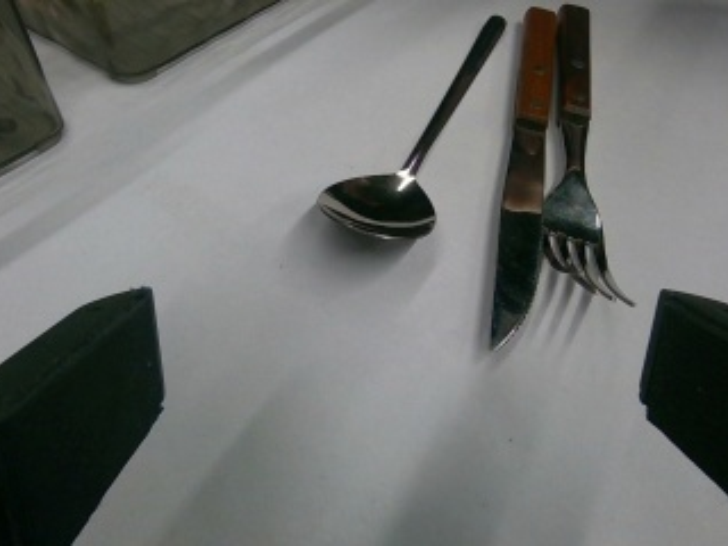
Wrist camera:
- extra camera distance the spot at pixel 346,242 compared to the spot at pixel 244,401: 3.4 centimetres.
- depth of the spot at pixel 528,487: 12.3 centimetres.
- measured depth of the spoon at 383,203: 15.5 centimetres.
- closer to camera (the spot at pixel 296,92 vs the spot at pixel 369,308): The spot at pixel 369,308.
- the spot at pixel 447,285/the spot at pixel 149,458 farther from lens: The spot at pixel 447,285.
